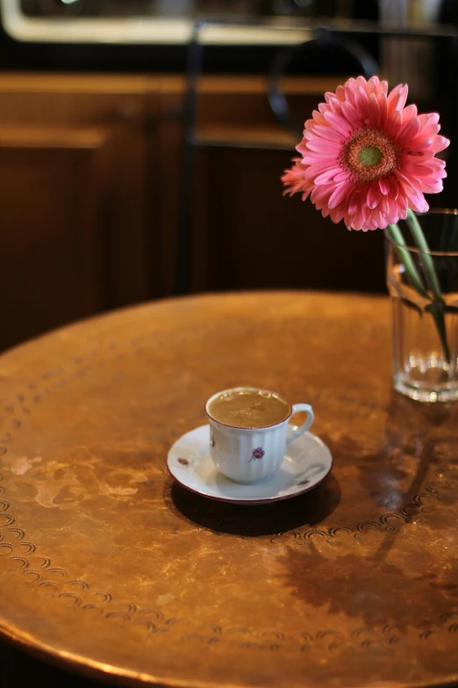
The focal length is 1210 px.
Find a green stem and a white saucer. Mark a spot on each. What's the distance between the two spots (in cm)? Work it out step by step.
Green stem: at (430, 280), depth ≈ 101.3 cm
White saucer: at (219, 487), depth ≈ 89.8 cm
Difference across the image ≈ 23.7 cm
Depth difference = 101.3 - 89.8 = 11.5 cm
Straight-line distance = sqrt(difference across the image^2 + depth difference^2) = sqrt(23.7^2 + 11.5^2) = 26.3 cm
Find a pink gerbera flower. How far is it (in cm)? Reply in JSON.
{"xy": [368, 155], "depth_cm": 86.8}
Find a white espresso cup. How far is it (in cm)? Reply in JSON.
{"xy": [253, 440], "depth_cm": 88.6}
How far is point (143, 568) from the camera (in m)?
0.820
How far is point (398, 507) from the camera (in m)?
0.890
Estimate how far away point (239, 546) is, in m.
0.843
